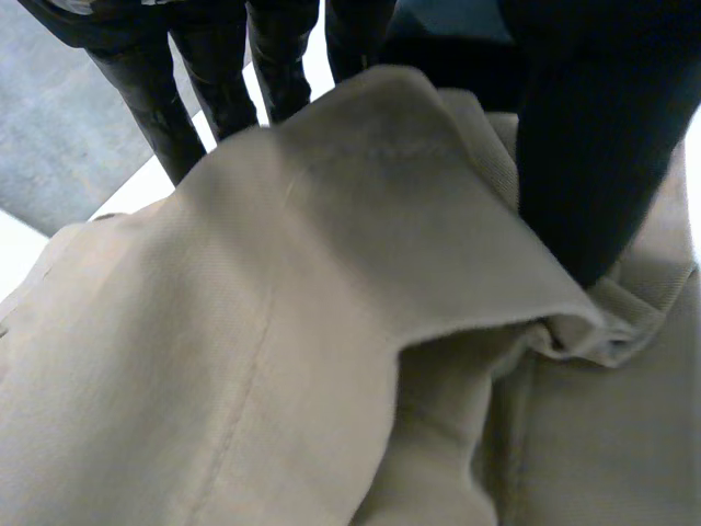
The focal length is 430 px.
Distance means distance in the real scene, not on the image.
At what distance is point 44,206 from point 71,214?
0.102 feet

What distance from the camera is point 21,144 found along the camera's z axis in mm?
514

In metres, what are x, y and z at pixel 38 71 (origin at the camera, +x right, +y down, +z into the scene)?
(-0.357, -0.222, 0.486)

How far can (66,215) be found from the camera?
22.45 inches

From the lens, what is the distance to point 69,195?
22.08 inches

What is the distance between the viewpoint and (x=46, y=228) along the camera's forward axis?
56.7cm

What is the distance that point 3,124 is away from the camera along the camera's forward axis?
49.9 cm

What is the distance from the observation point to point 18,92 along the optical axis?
48.9 cm

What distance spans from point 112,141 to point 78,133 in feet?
0.123

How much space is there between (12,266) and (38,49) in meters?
0.246

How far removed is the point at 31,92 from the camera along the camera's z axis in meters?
0.493

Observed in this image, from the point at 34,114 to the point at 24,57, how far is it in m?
0.061

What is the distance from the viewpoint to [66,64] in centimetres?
49.1

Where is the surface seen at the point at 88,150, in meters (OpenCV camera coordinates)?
(-0.335, -0.148, 0.543)

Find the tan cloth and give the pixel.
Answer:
[329, 328]
